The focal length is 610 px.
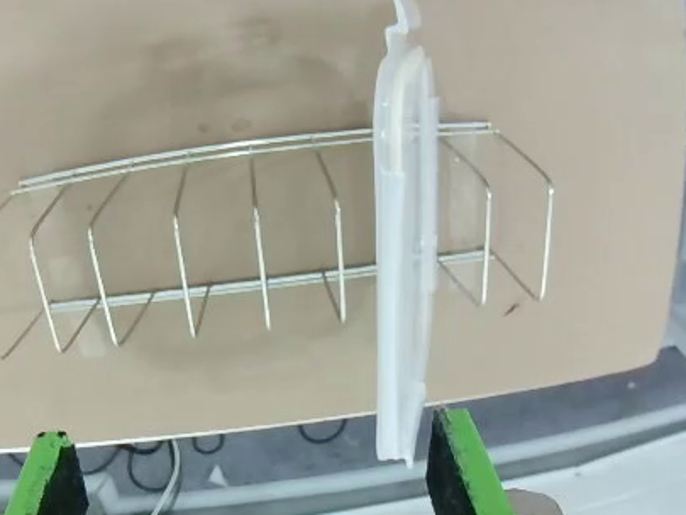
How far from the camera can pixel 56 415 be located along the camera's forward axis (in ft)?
1.374

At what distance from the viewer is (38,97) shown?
1.097 ft

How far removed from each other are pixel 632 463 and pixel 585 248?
4.893 feet

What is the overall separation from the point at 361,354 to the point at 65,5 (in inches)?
11.85

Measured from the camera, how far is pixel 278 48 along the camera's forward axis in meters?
0.346

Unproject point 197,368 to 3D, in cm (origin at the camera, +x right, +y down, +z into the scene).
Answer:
(-10.1, 7.7, 41.8)

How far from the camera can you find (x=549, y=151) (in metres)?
0.391

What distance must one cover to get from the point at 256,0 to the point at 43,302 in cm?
24.0

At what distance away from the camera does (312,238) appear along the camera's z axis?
15.46 inches

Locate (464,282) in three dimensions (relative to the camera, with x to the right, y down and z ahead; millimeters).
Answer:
(84, 16, 419)

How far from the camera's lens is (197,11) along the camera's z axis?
331 mm

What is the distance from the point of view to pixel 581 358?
1.511 ft

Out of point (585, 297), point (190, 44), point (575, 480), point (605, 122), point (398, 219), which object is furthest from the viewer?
point (575, 480)

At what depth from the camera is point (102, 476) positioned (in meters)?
1.543

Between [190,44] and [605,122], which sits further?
[605,122]

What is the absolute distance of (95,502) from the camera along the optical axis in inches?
59.76

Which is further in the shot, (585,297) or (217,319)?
(585,297)

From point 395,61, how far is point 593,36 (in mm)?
214

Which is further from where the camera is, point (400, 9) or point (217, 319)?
point (217, 319)

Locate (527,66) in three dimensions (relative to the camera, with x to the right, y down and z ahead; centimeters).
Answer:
(11.8, -12.0, 36.8)

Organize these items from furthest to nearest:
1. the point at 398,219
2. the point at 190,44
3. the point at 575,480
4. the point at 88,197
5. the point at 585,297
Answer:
the point at 575,480 → the point at 585,297 → the point at 88,197 → the point at 190,44 → the point at 398,219

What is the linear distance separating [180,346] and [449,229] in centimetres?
19.8

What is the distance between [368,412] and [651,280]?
243 mm
